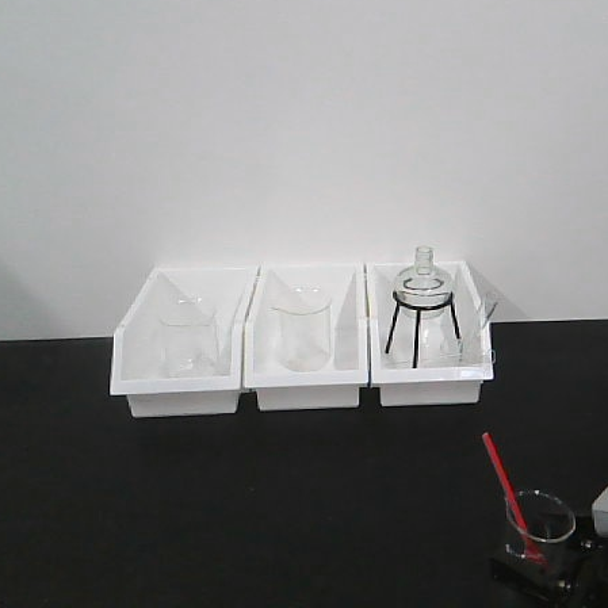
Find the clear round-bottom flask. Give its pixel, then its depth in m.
(424, 291), 0.895 m
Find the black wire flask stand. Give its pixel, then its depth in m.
(416, 327), 1.037 m
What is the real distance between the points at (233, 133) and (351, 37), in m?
0.21
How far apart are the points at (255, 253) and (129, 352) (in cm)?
24.0
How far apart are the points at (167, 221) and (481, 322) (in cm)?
47.9
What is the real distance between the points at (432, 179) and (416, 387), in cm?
31.0
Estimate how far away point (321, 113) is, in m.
0.93
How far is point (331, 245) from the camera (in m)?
1.00
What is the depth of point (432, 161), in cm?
96.1
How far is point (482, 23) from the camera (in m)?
0.89
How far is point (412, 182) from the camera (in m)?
0.97
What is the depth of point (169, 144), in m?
0.93
